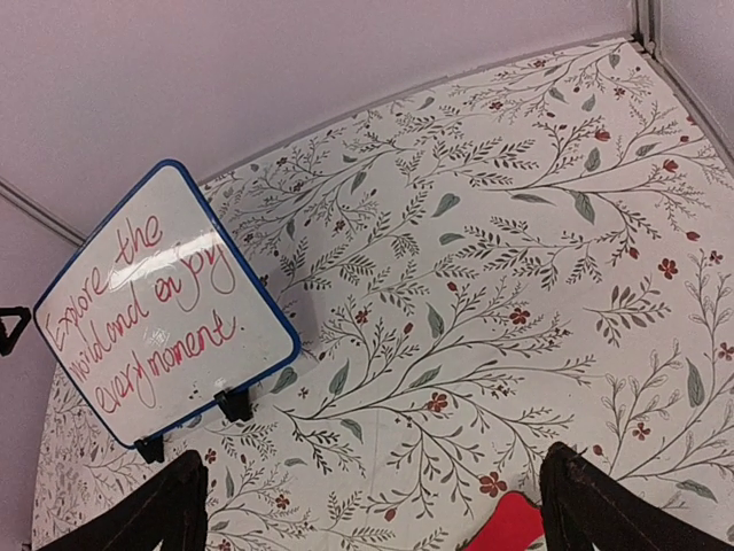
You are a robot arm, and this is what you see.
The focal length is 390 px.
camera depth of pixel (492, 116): 0.389 meters
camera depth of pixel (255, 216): 0.496 meters
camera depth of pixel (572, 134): 0.332 meters
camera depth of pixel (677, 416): 0.194 meters
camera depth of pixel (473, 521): 0.227 meters
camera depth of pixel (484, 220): 0.336 meters
